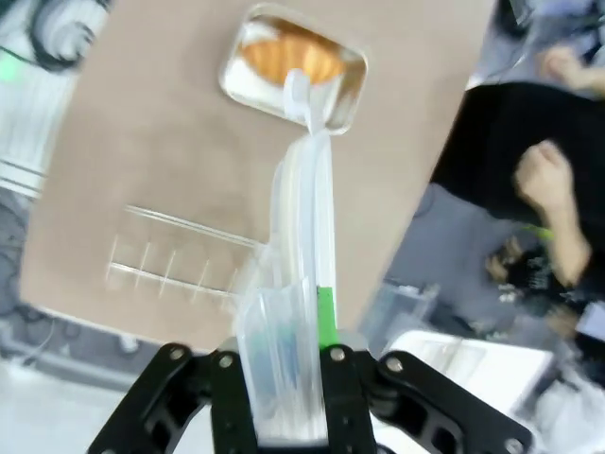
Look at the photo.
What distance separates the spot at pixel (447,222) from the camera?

The distance from the camera to the spot at pixel (447,222) comes out to 192.5 centimetres.

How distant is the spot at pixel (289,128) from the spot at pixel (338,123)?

The spot at pixel (289,128) lies at a distance from the spot at pixel (338,123) of about 7.3 centimetres.

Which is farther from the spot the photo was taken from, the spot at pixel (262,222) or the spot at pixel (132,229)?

Of the spot at pixel (262,222) and the spot at pixel (132,229), the one with the larger depth is the spot at pixel (262,222).

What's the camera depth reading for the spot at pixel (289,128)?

The spot at pixel (289,128) sits 47.6 centimetres from the camera.

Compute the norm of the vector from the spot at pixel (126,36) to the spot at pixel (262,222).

The distance from the spot at pixel (126,36) to the spot at pixel (262,222) is 33.0 centimetres.

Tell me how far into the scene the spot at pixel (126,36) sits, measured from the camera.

The camera sees the spot at pixel (126,36) at a depth of 34.9 centimetres.

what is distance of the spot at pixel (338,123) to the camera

The z-distance from the camera to the spot at pixel (338,123) is 48.7 centimetres.

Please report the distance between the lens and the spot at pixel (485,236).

Along the camera's viewing axis, the spot at pixel (485,236) is 212.0 centimetres out.

